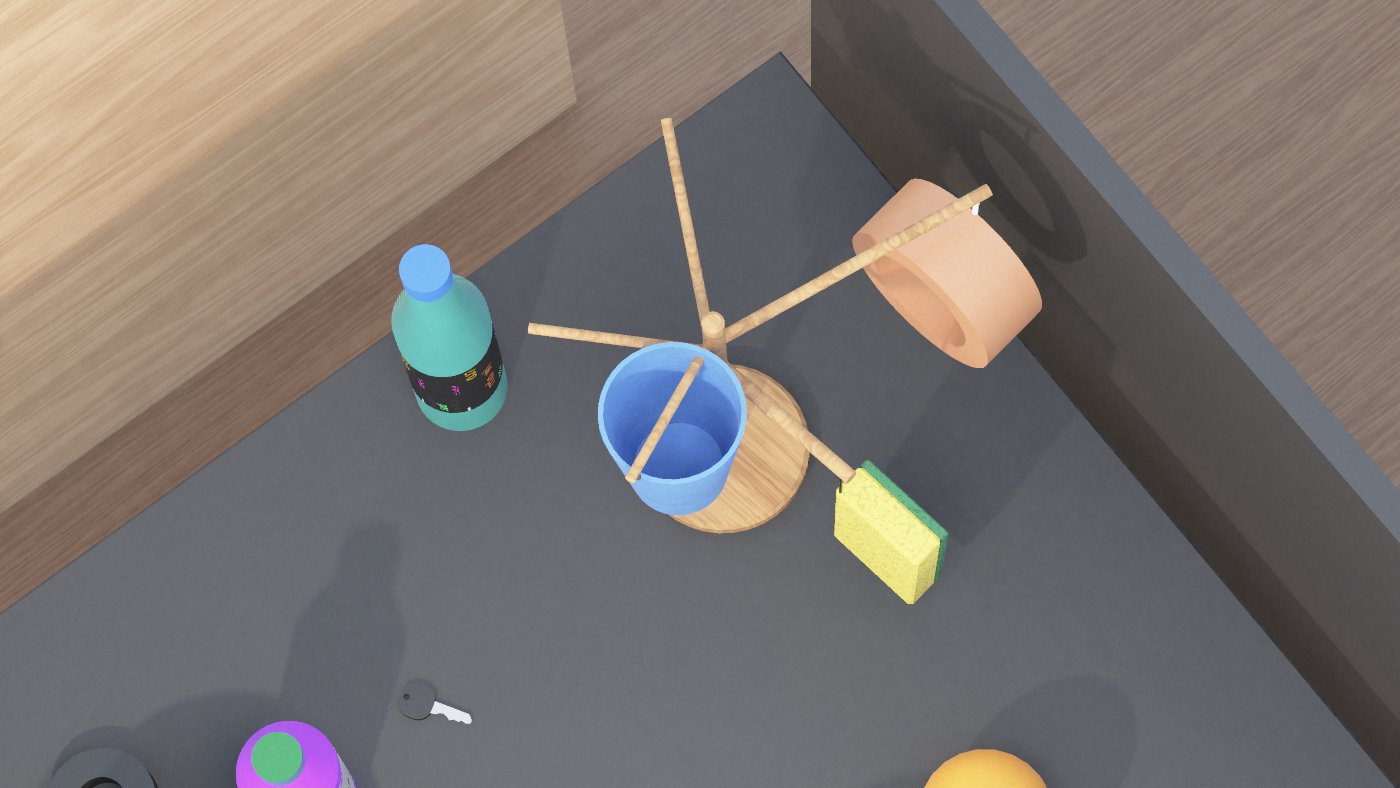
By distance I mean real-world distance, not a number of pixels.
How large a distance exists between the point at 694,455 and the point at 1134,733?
34.0cm

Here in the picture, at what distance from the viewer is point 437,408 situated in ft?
7.378

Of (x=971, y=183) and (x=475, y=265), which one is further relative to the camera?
(x=475, y=265)

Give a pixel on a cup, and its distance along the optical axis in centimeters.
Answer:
(688,433), 212.8 centimeters

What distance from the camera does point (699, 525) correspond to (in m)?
2.254

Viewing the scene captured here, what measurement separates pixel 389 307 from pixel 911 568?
1.056m

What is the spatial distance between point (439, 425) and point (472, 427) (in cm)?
2.2

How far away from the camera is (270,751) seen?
2.085m

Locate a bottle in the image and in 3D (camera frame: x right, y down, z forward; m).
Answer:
(291, 759), at (-0.240, 0.215, 2.083)

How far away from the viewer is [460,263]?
3.092 metres

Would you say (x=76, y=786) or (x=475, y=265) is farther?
(x=475, y=265)

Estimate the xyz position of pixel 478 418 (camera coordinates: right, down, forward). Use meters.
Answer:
(-0.142, 0.016, 2.274)

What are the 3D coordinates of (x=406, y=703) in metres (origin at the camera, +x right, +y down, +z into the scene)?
(-0.185, 0.195, 2.233)

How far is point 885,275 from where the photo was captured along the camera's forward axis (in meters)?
2.174

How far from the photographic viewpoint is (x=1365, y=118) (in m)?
3.108

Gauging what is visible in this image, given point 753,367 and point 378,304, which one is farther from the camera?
point 378,304

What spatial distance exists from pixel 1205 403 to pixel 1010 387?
164 mm

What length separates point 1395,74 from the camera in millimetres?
3119

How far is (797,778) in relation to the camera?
2.215 meters
